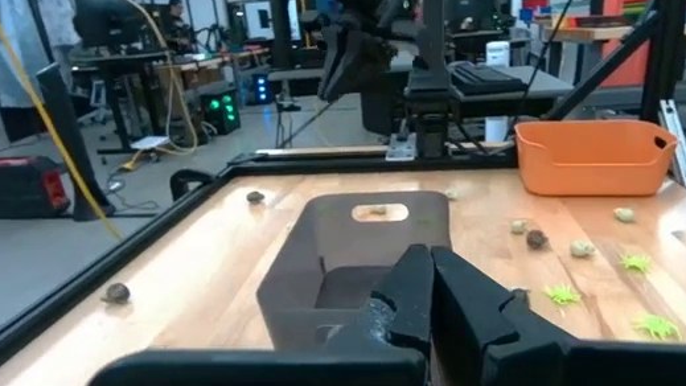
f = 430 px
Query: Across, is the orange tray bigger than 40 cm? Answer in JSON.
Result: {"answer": false}
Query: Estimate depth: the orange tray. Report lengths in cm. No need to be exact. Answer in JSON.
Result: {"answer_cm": 69}
